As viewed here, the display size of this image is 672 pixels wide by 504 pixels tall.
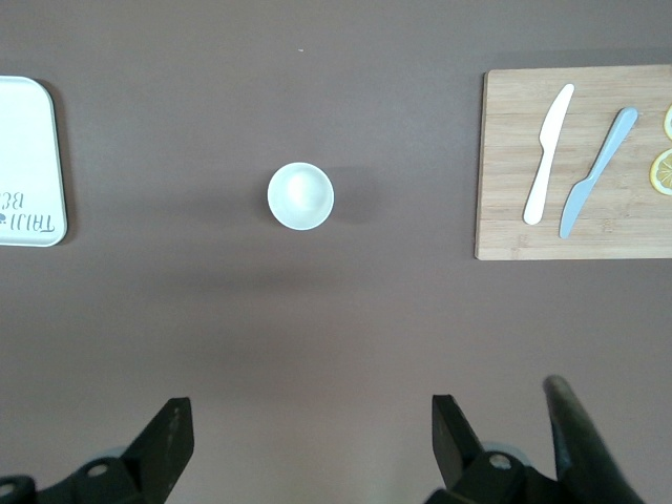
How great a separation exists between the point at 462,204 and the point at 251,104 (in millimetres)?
303

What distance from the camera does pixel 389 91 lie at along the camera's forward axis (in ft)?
1.666

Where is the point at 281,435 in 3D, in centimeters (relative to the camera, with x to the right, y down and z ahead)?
(-8.7, 28.0, 62.4)

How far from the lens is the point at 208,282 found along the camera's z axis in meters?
0.573

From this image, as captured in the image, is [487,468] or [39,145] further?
[39,145]

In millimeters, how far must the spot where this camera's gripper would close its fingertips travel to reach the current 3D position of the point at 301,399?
475

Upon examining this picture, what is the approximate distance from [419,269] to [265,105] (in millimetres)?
296

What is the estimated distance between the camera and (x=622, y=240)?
0.527m

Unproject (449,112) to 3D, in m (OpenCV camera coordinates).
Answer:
(0.140, -0.178, 0.511)

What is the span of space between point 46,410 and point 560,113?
848 mm

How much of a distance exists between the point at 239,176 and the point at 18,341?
1.398ft

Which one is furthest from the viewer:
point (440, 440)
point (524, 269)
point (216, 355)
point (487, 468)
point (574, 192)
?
point (216, 355)

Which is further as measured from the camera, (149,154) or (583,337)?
(583,337)

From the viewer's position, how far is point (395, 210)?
1.776 feet

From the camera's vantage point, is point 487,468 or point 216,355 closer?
point 487,468

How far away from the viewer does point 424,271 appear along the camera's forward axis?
0.558m

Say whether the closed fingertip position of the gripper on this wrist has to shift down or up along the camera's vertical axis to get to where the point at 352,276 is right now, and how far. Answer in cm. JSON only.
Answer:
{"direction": "up", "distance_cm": 2.8}

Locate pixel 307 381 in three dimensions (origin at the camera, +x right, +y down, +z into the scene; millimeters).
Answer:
(-47, 190, 602)

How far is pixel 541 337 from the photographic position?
0.574 metres

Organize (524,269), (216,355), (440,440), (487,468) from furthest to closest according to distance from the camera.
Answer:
1. (216,355)
2. (524,269)
3. (440,440)
4. (487,468)

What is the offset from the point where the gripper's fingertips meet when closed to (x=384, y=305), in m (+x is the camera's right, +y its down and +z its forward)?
(0.076, 0.012, 0.408)

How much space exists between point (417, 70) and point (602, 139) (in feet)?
0.798

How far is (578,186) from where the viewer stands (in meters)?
0.510

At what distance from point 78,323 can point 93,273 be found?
0.085 metres

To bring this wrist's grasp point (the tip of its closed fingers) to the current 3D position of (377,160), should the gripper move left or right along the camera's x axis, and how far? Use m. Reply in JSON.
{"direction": "right", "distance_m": 0.061}

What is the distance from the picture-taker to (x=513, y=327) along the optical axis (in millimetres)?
572

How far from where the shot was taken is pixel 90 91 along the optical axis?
51.9cm
